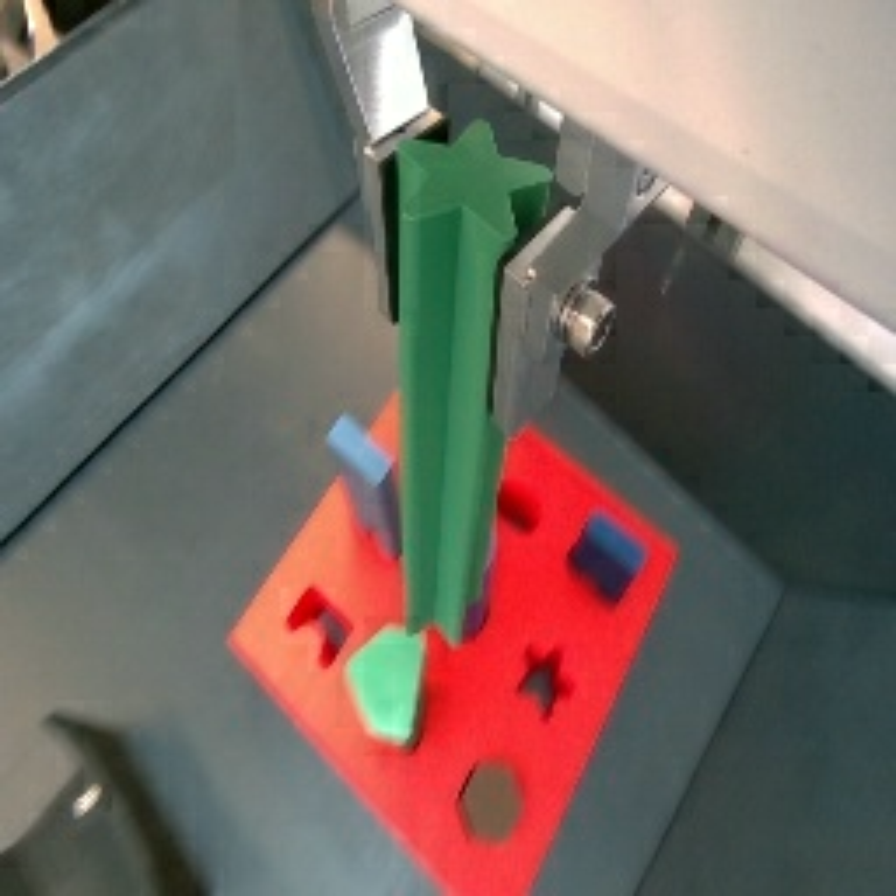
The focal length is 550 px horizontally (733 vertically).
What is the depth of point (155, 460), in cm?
48.5
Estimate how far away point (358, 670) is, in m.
0.273
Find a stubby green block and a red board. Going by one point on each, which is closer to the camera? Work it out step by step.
Stubby green block: pixel (383, 677), depth ≈ 27.2 cm
Red board: pixel (477, 712), depth ≈ 36.0 cm
Depths: 27.2 < 36.0
Answer: stubby green block
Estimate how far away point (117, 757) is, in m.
0.380
